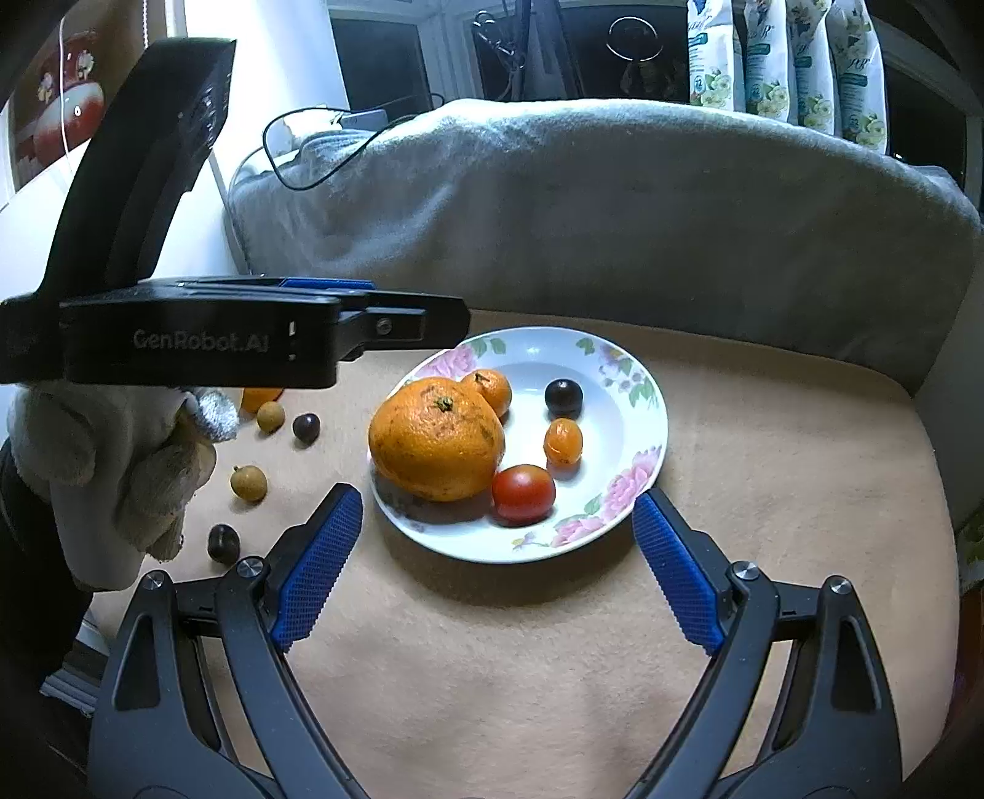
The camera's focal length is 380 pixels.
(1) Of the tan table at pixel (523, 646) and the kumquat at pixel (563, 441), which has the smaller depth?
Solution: I'd say the tan table.
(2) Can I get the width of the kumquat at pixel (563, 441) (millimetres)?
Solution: I'd estimate 22 millimetres.
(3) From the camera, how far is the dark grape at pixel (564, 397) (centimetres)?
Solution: 23.7 centimetres, roughly.
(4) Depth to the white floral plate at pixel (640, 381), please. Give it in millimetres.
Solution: Looks like 221 millimetres.
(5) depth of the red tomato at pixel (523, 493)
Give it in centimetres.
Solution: About 18.2 centimetres.
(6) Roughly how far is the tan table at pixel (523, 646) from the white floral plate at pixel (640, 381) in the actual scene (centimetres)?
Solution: 16.4 centimetres
